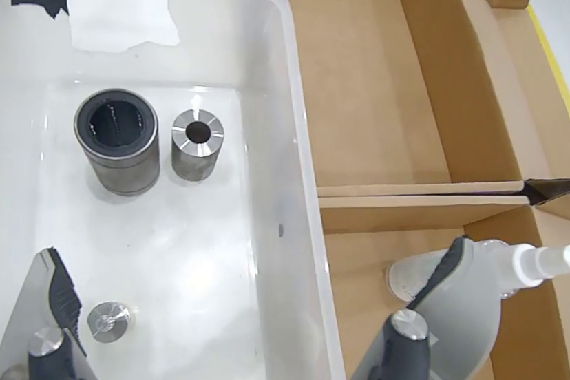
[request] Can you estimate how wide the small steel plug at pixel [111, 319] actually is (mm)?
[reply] 26 mm.
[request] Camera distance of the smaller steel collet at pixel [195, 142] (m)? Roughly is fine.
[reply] 0.25 m.
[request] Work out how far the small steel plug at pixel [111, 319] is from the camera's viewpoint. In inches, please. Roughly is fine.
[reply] 8 in.
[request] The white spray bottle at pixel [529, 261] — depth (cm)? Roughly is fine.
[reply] 18 cm.
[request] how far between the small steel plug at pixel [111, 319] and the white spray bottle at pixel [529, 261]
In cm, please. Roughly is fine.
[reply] 25 cm.
